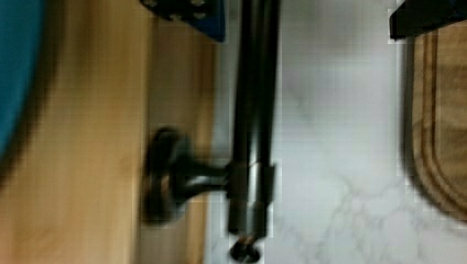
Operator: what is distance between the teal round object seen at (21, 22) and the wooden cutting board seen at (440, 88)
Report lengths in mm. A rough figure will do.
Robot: 238 millimetres.
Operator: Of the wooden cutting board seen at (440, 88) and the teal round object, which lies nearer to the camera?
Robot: The teal round object.
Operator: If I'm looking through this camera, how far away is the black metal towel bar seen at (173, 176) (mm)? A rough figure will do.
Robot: 163 millimetres.
